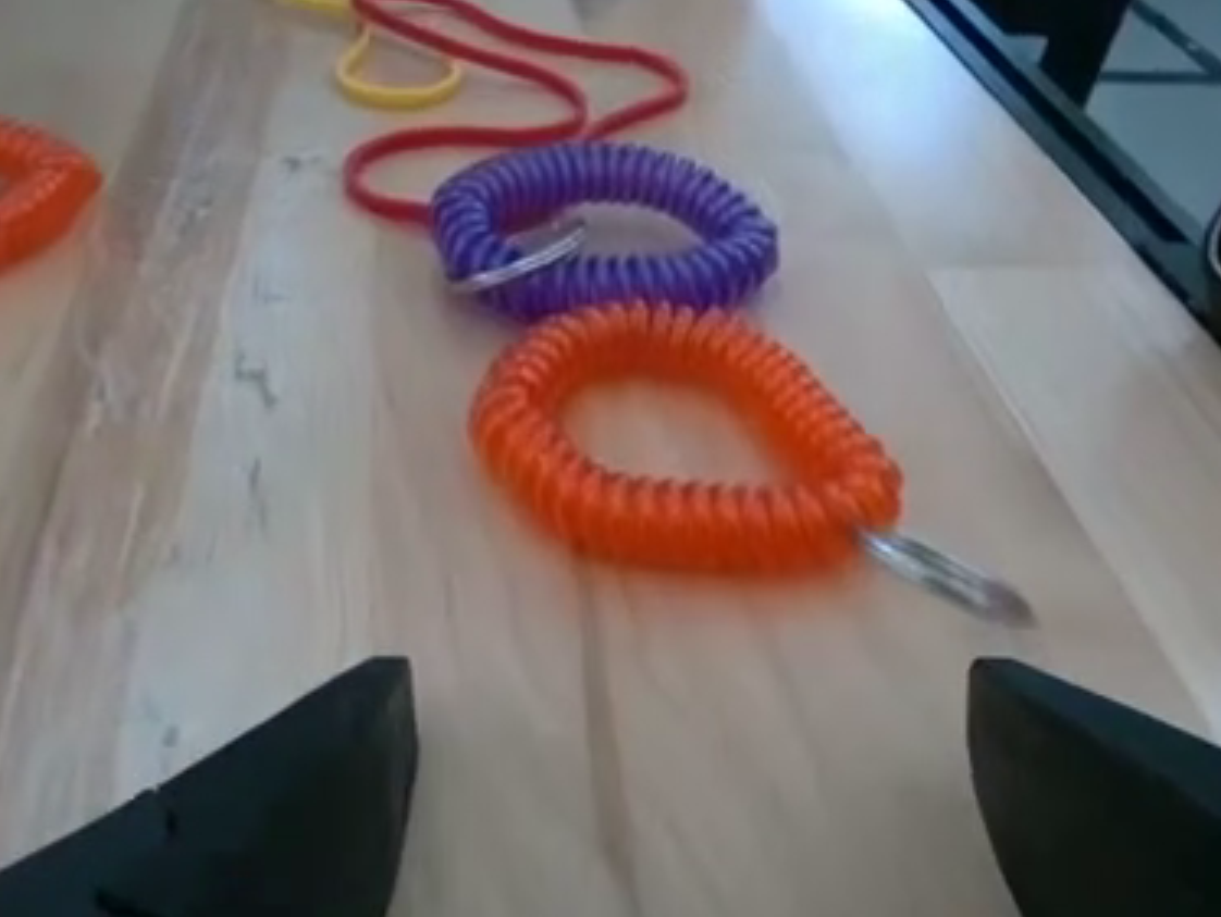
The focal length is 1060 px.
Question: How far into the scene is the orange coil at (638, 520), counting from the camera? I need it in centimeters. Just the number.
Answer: 12.7

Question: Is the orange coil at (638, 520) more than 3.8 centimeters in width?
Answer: yes

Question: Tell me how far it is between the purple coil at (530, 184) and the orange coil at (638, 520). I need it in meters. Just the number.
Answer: 0.076

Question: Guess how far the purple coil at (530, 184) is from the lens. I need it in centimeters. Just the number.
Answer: 17.6

